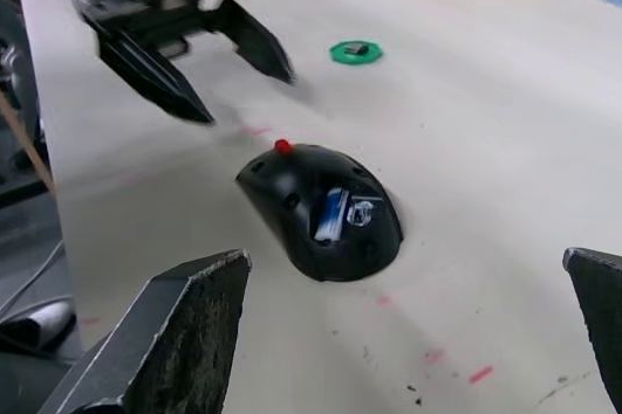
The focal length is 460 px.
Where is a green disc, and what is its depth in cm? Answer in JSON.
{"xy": [356, 52], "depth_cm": 41.2}
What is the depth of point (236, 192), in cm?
27.7
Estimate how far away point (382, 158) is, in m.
0.30
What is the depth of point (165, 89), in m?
0.26
